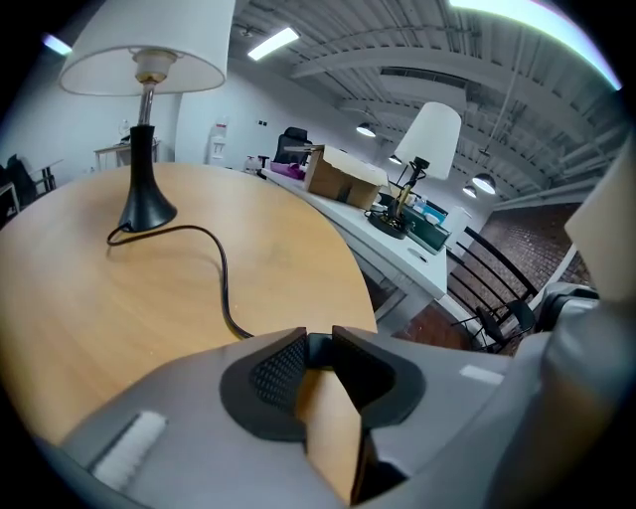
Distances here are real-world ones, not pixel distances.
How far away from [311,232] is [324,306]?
166 millimetres

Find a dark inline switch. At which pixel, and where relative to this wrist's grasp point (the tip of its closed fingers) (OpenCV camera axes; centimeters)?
[319,350], offset (-0.6, 1.9, -1.0)

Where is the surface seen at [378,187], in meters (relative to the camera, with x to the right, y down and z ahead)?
(0.222, -0.241, 0.498)

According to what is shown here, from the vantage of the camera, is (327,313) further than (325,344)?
Yes

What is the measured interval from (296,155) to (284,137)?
320 mm

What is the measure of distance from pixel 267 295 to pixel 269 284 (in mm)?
15

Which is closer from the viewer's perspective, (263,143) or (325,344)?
(325,344)

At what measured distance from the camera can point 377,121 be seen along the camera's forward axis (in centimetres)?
378.1

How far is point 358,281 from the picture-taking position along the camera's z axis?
207 mm

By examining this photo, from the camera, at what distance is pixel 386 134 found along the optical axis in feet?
13.41

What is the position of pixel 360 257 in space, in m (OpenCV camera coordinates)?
(0.127, 0.014, 0.431)

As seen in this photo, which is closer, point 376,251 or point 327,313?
point 327,313

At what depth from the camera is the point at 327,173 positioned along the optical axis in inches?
17.74

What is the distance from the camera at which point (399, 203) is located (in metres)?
0.39

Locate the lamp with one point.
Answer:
(145,119)

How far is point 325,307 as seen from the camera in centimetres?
15.3

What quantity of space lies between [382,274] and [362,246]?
0.11 m

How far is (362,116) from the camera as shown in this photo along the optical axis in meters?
3.95

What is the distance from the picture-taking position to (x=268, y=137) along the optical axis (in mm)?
3060
